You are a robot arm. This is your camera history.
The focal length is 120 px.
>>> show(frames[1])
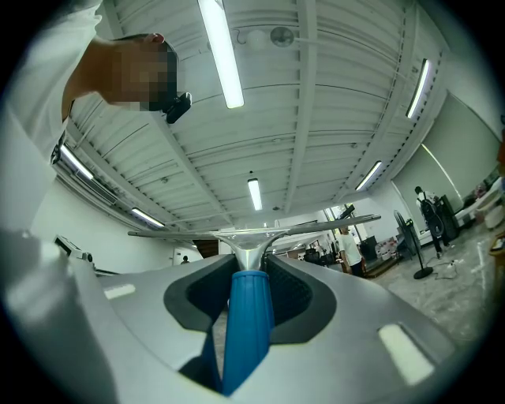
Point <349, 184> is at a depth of 10 ft.
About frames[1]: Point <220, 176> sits 8 ft from the camera.
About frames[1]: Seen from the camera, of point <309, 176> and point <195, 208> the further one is point <195, 208>.
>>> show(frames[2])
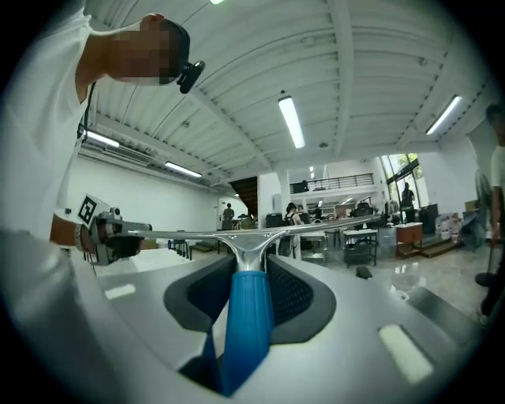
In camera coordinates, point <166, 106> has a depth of 5 ft.
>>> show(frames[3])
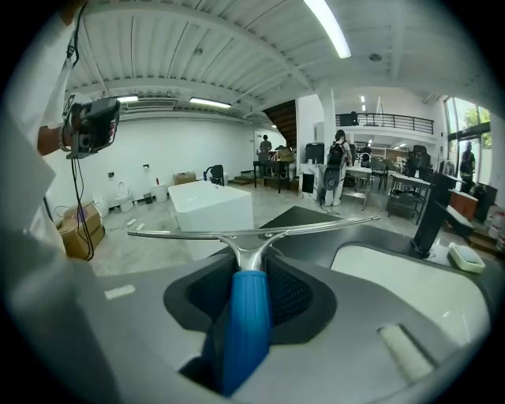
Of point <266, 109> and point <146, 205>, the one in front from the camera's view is point <146, 205>.
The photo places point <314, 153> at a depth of 9 ft.
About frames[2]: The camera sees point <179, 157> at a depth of 9 ft.
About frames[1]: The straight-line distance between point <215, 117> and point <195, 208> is 8 ft.
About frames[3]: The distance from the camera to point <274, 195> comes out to 10 ft.
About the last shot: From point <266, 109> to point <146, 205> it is 17 ft.
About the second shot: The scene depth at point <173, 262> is 4 ft.
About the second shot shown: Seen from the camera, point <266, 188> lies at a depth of 14 ft.
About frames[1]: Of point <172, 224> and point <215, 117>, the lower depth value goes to point <215, 117>.
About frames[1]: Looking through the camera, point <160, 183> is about 7 ft away.
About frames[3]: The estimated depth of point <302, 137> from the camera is 10 ft.
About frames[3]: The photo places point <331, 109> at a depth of 7 ft.
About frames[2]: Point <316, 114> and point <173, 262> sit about 11 ft from each other.
